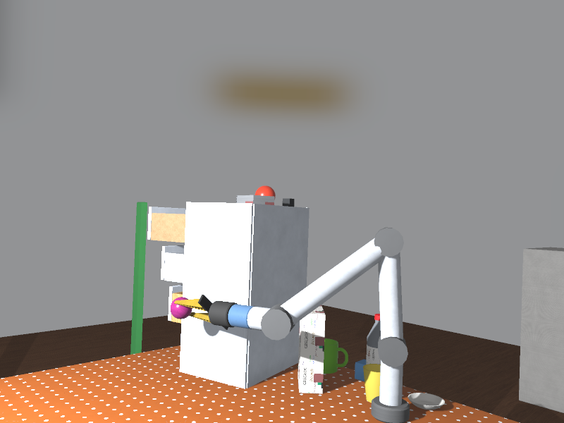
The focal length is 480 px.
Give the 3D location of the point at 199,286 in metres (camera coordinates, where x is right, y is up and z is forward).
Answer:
(-0.238, -0.216, 1.374)

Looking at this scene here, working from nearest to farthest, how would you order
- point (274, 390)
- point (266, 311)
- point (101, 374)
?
1. point (266, 311)
2. point (274, 390)
3. point (101, 374)

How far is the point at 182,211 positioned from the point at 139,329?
123.3 centimetres

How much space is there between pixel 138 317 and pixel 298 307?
1769mm

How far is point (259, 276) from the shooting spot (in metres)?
1.322

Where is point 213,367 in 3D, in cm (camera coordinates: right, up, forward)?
(-19.3, -43.8, 133.9)

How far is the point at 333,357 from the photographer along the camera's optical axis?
4.727 ft

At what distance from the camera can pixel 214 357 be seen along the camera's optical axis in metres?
1.338

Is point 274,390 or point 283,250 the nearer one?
point 274,390

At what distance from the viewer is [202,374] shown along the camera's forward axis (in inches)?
53.45

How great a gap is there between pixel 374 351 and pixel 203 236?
0.569 meters

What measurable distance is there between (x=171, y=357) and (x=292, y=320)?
25.60 inches

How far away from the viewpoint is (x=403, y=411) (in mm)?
1097

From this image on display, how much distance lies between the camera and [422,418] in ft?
3.714

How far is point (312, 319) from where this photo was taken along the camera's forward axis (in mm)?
1269

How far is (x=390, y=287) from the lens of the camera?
1116 mm

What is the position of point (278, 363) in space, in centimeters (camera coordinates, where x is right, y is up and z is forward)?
(-0.9, -45.3, 142.6)

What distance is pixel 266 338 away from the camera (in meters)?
1.362

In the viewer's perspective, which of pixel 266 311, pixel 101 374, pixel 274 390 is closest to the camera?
pixel 266 311

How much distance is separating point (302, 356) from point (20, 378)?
768 millimetres

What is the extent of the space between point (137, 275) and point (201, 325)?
1.345 m

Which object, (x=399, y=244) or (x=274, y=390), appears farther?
(x=274, y=390)

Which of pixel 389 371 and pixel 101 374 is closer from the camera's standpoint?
pixel 389 371
